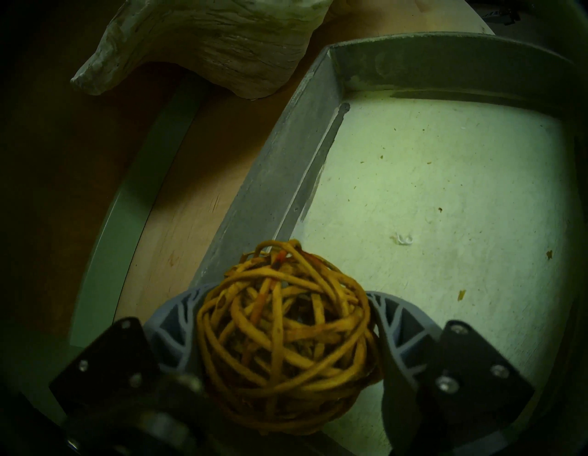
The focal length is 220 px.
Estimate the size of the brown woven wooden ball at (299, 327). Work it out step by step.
Real size ≈ 6.8 cm
Opposite edges: (218, 404), (352, 279)
Size in the image = √((352 − 218)² + (404 − 279)²) = 183 px
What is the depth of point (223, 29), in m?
0.137
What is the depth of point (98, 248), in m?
0.252
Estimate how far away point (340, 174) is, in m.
0.166
